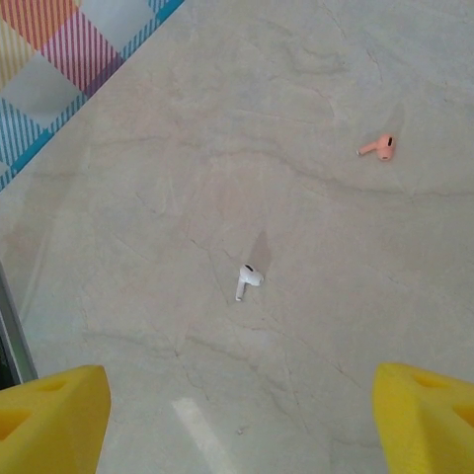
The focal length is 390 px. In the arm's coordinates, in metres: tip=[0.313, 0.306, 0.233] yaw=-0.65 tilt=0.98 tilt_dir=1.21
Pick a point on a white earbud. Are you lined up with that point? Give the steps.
White earbud: at (250, 276)
Going straight down, the gripper lands at: (361, 414)
Offset right in the image ~ -0.077 m
Offset up in the image ~ 0.114 m
Image right, in the arm's axes = (cos(yaw), sin(yaw)) = (cos(-0.65), sin(-0.65)) = (0.796, -0.605)
Image up, in the arm's axes = (-sin(yaw), cos(yaw)) = (0.605, 0.796)
Move = offset right * image right + offset up * image up = -0.077 * (0.796, -0.605) + 0.114 * (0.605, 0.796) = (0.008, 0.137) m
New position = tip + move = (0.313, 0.306) + (0.008, 0.137) = (0.321, 0.443) m
Length of the move = sqrt(0.008**2 + 0.137**2) = 0.137 m
Lined up (within 0.02 m)? 0.137 >= 0.02, so no
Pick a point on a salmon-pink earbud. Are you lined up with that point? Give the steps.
Salmon-pink earbud: at (383, 145)
Going straight down, the gripper lands at: (361, 414)
Offset right in the image ~ 0.053 m
Offset up in the image ~ 0.210 m
Image right, in the arm's axes = (cos(yaw), sin(yaw)) = (cos(-0.65), sin(-0.65)) = (0.796, -0.605)
Image up, in the arm's axes = (-sin(yaw), cos(yaw)) = (0.605, 0.796)
Move = offset right * image right + offset up * image up = 0.053 * (0.796, -0.605) + 0.210 * (0.605, 0.796) = (0.169, 0.135) m
New position = tip + move = (0.313, 0.306) + (0.169, 0.135) = (0.482, 0.441) m
Length of the move = sqrt(0.169**2 + 0.135**2) = 0.216 m
Lined up (within 0.02 m)? 0.216 >= 0.02, so no
